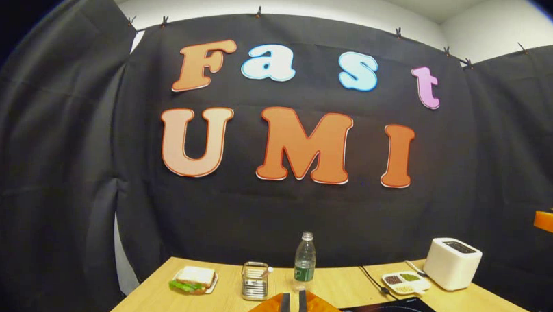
distance from camera to point x=415, y=303? [inches]
13.6 in
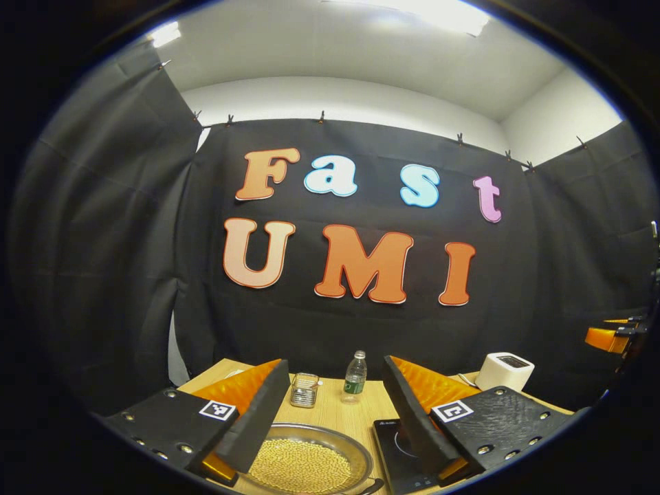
distance from camera to point x=300, y=156? [inches]
35.1 in
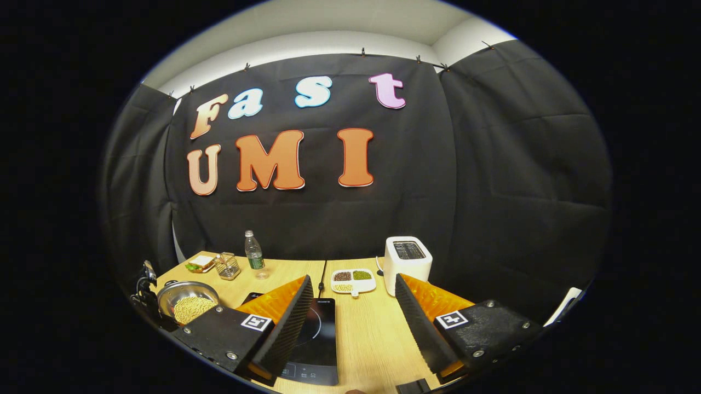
distance from camera to point x=245, y=180? [inches]
27.9 in
